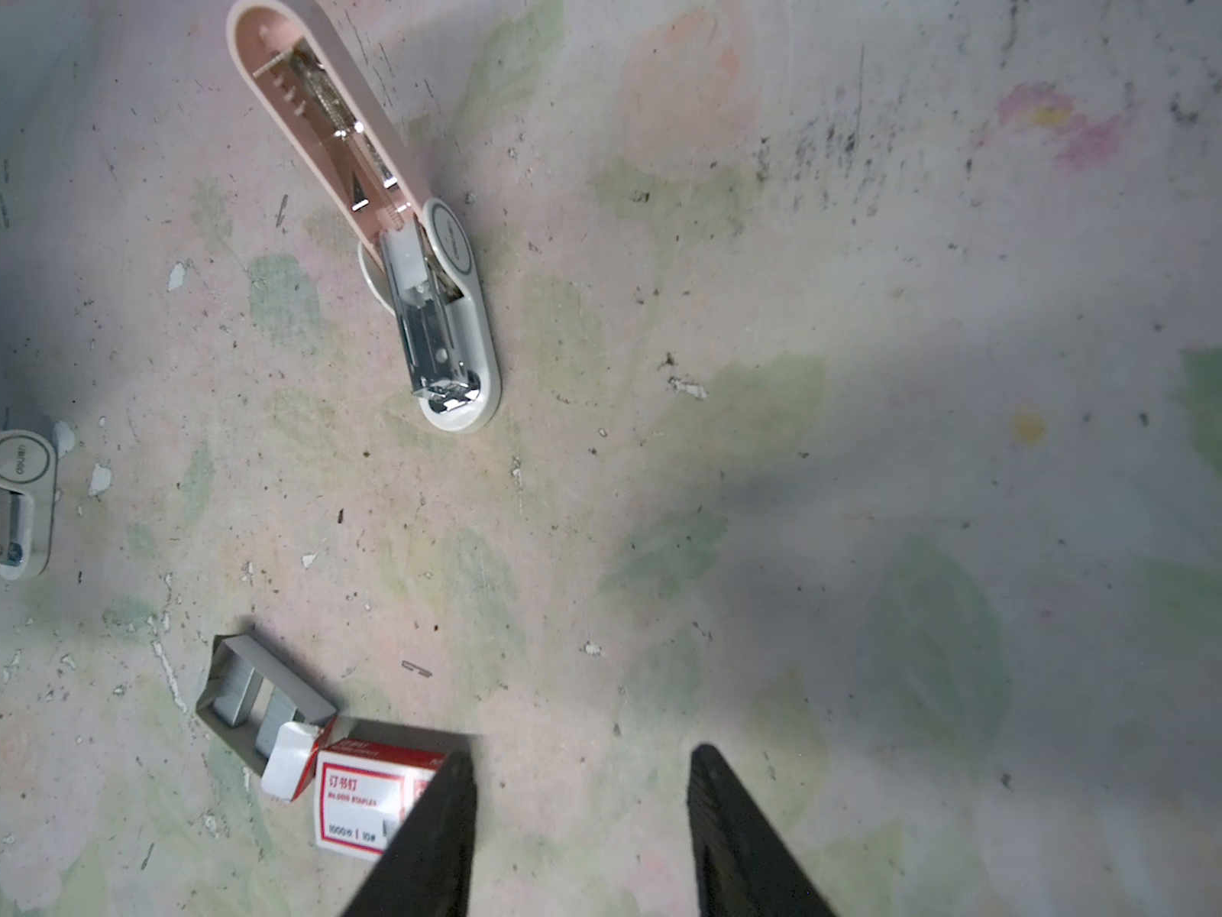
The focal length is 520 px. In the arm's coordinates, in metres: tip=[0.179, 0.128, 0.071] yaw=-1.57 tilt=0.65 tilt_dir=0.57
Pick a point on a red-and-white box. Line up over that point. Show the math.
Red-and-white box: pixel (372, 781)
Going straight down, the gripper lands at: (647, 679)
Gap right in the image ≈ -0.087 m
Gap up in the image ≈ -0.035 m
Image right, in the arm's axes = (cos(yaw), sin(yaw)) = (cos(-1.57), sin(-1.57)) = (0.001, -1.000)
Image up, in the arm's axes = (-sin(yaw), cos(yaw)) = (1.000, 0.001)
Move = gap right × image right + gap up × image up = -0.087 × (0.001, -1.000) + (-0.035) × (1.000, 0.001) = (-0.035, 0.087) m
Goal = tip + move = (0.179, 0.128) + (-0.035, 0.087) = (0.144, 0.215) m
Distance to move = √((-0.035)² + 0.087²) = 0.094 m
Already lined up (within 0.02 m)? 0.094 ≥ 0.02, so no
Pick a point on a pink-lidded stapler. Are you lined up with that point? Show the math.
Pink-lidded stapler: pixel (300, 71)
Going straight down, the gripper lands at: (647, 679)
Gap right in the image ≈ -0.074 m
Gap up in the image ≈ 0.149 m
Image right, in the arm's axes = (cos(yaw), sin(yaw)) = (cos(-1.57), sin(-1.57)) = (0.001, -1.000)
Image up, in the arm's axes = (-sin(yaw), cos(yaw)) = (1.000, 0.001)
Move = gap right × image right + gap up × image up = -0.074 × (0.001, -1.000) + 0.149 × (1.000, 0.001) = (0.149, 0.074) m
Goal = tip + move = (0.179, 0.128) + (0.149, 0.074) = (0.328, 0.202) m
Distance to move = √(0.149² + 0.074²) = 0.166 m
Lined up (within 0.02 m)? 0.166 ≥ 0.02, so no
